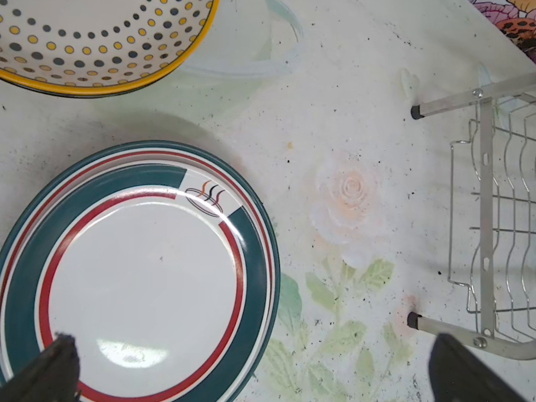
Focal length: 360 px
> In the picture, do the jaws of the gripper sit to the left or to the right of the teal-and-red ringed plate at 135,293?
Right
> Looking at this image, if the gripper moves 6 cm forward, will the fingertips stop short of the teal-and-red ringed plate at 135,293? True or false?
True
